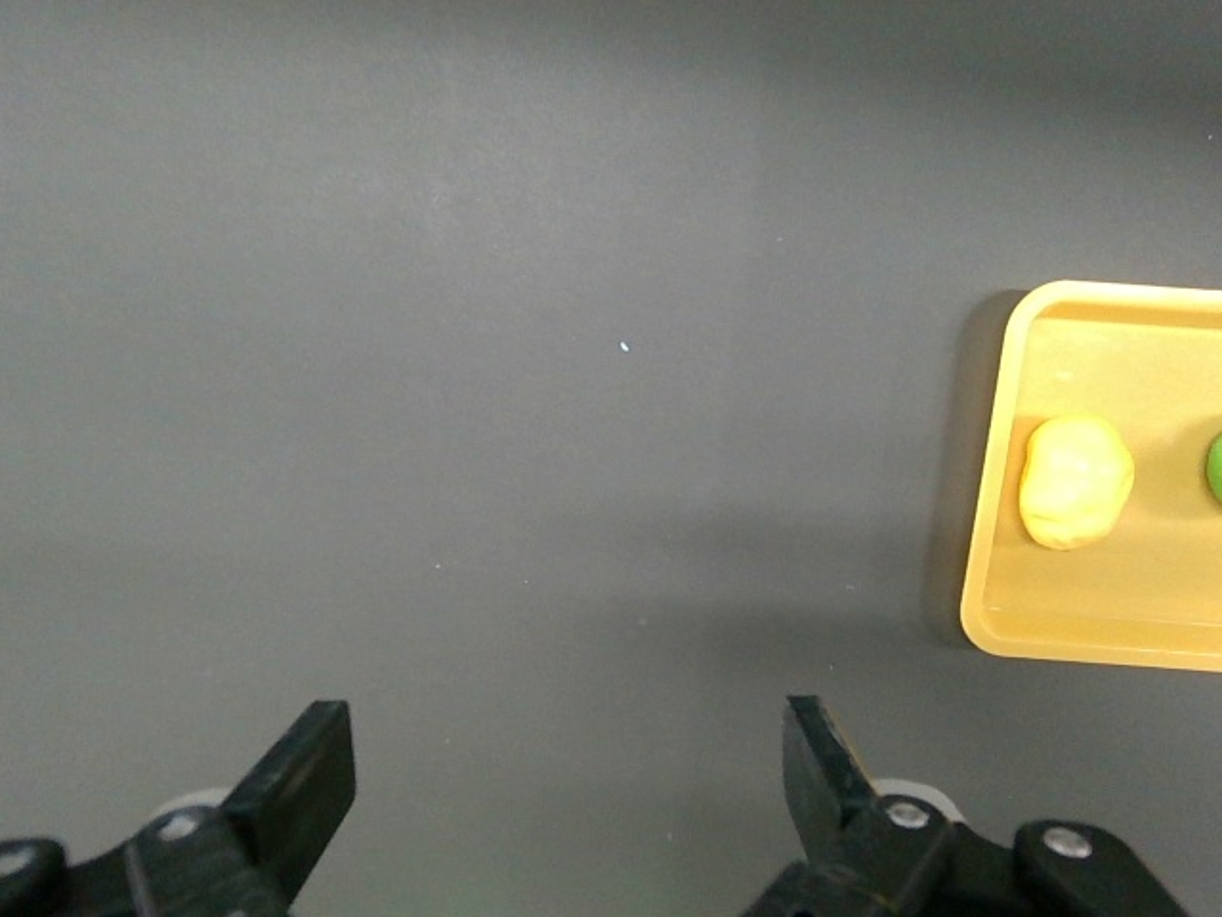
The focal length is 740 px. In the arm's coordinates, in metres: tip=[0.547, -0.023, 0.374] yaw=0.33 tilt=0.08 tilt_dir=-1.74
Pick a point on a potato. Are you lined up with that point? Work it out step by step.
Potato: at (1074, 482)
Where the gripper would land: (622, 470)
Error right in the picture ~ 0.296 m
Error up in the picture ~ -0.005 m
Picture right, in the arm's axes = (cos(yaw), sin(yaw)) = (cos(0.33), sin(0.33)) = (0.946, 0.324)
Picture up, in the arm's axes = (-sin(yaw), cos(yaw)) = (-0.324, 0.946)
Move = error right * picture right + error up * picture up = 0.296 * (0.946, 0.324) + (-0.005) * (-0.324, 0.946) = (0.282, 0.091) m
Goal = tip + move = (0.547, -0.023) + (0.282, 0.091) = (0.829, 0.068) m
Distance to move = sqrt(0.282**2 + 0.091**2) = 0.296 m
Lined up (within 0.02 m)? 0.296 >= 0.02, so no
